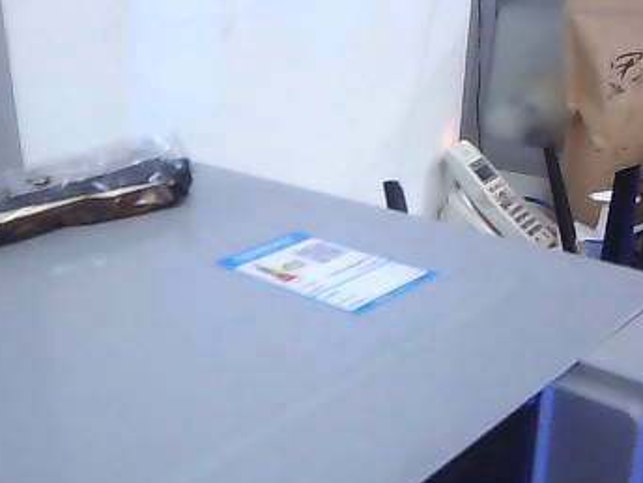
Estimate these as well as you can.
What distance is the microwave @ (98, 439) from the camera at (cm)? 19.5
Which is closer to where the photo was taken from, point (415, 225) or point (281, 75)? point (415, 225)
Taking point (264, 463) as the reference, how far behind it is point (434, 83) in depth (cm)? 76.0
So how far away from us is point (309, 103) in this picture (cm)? 78.2
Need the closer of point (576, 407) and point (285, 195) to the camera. point (576, 407)
